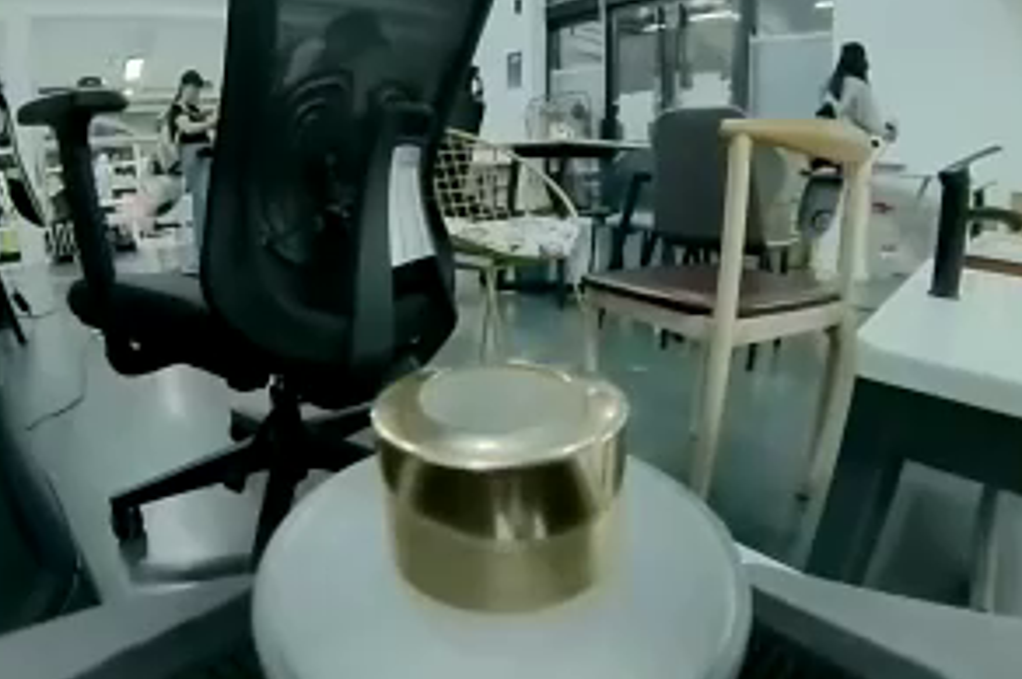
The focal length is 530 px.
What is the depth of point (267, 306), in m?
0.567
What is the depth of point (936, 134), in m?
3.069
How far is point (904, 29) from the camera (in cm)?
304.3
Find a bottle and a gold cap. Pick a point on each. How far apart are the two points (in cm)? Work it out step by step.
Bottle: pixel (498, 666), depth ≈ 5.0 cm
Gold cap: pixel (498, 481), depth ≈ 4.8 cm
Offset in the image plane ≈ 2.2 cm
Depth offset = 5.0 − 4.8 = 0.2 cm
Straight-line distance = √(offset in the image plane² + depth offset²) = √(2.2² + 0.2²) = 2.2 cm
